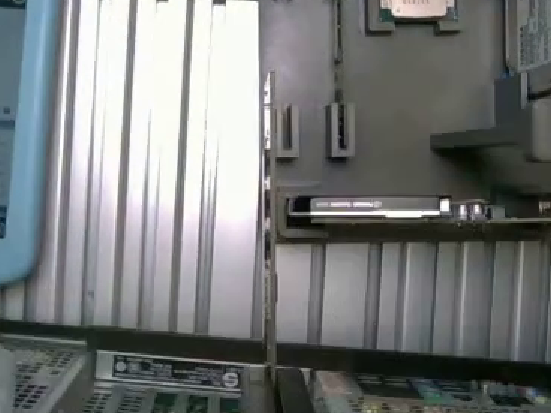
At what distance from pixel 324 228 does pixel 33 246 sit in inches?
7.32

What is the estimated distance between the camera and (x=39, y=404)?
11.63 inches

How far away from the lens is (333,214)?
1.107 ft

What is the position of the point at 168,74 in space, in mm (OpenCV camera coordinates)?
(-75, -93, 402)

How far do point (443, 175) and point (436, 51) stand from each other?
0.086 meters

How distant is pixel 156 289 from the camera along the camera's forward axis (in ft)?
1.333

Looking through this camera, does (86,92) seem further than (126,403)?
Yes

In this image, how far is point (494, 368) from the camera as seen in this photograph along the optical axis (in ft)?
1.354

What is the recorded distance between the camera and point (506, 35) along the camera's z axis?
1.346ft

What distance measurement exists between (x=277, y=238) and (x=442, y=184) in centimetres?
11.9

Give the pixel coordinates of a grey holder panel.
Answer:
(393, 96)

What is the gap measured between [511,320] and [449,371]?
0.062 m

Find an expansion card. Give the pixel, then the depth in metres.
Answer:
(421, 210), 0.336 metres

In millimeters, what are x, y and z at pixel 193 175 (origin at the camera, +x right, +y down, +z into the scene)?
(-57, -22, 407)

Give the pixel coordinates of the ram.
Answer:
[270,249]

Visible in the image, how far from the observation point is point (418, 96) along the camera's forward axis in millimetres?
412

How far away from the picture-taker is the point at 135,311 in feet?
1.328

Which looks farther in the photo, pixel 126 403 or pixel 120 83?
pixel 120 83

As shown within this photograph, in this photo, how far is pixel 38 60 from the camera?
1.179 feet

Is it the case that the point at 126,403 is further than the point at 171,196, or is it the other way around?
the point at 171,196
